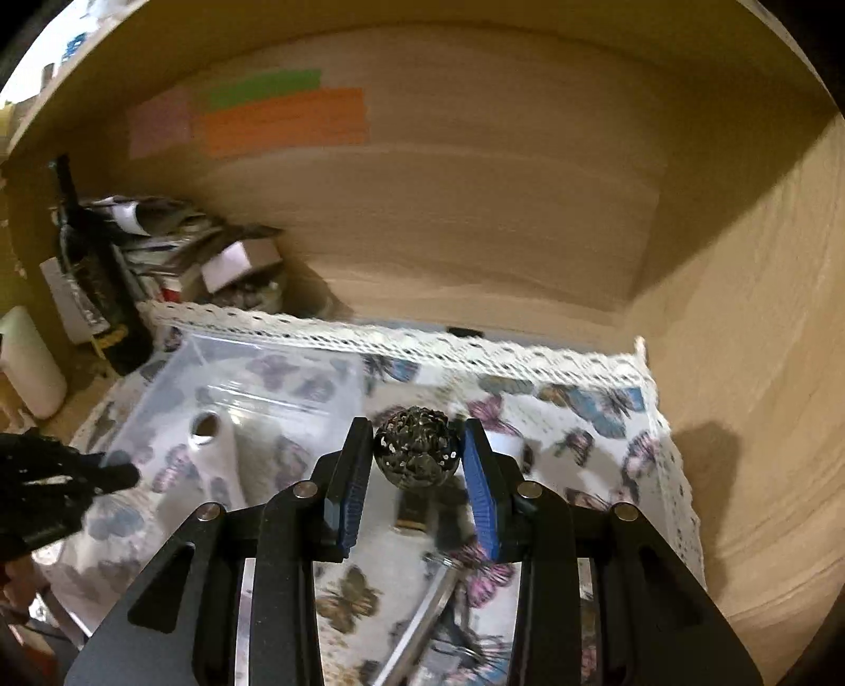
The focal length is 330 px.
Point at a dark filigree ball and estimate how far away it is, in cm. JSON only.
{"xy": [415, 448], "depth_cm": 11.1}
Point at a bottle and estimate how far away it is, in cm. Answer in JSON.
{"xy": [133, 344], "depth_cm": 29.6}
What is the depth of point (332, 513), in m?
0.07
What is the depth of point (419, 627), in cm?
15.0
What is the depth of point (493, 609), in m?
0.16
